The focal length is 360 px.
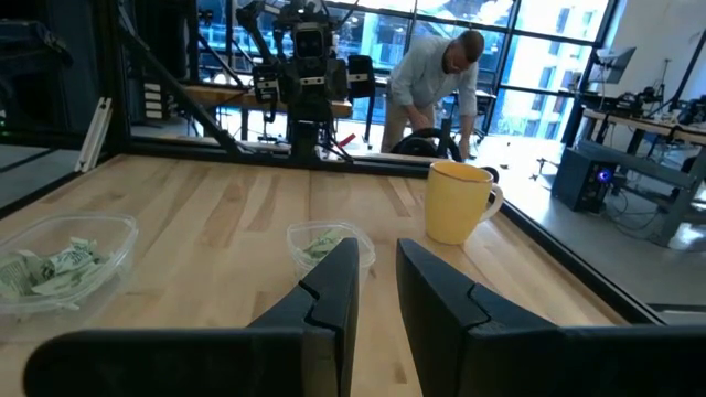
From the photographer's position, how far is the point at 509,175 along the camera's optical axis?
4041mm

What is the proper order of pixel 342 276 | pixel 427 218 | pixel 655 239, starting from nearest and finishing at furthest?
1. pixel 342 276
2. pixel 427 218
3. pixel 655 239

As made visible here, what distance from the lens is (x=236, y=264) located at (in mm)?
404

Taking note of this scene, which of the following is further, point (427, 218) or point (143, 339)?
point (427, 218)

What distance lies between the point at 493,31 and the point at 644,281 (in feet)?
11.001

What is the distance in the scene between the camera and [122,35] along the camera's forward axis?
62.6 centimetres

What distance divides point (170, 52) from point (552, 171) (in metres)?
3.851

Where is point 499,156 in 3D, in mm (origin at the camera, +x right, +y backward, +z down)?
(1810, -4344, -503)

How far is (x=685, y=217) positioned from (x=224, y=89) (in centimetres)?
336.3

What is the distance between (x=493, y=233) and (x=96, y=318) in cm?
51.8

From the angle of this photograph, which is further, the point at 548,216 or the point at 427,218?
the point at 548,216

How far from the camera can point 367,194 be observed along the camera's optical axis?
2.168 ft

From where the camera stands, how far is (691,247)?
110.01 inches

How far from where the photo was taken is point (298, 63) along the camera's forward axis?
1.822 feet

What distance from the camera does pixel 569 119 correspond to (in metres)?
4.458

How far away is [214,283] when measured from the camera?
0.369 m

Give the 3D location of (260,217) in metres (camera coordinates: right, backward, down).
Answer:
(-0.128, -0.521, 0.029)

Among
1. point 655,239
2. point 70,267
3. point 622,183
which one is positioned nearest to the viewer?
point 70,267

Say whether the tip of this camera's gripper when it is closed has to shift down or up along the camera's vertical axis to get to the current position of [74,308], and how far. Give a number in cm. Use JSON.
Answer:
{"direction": "down", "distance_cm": 7.4}

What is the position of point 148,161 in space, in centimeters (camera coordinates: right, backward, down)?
(-38.5, -68.4, -6.9)

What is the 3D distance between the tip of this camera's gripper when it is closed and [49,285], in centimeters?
32.2

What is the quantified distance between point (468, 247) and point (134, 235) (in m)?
0.416

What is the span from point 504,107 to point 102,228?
4.994 meters

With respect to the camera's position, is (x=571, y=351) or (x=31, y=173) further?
(x=31, y=173)

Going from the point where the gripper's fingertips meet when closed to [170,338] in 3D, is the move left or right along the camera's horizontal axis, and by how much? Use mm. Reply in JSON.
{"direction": "left", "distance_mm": 28}

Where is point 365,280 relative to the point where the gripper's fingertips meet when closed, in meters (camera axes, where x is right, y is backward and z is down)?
(0.007, -0.294, 0.075)

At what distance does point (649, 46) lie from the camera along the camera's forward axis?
3.861 meters
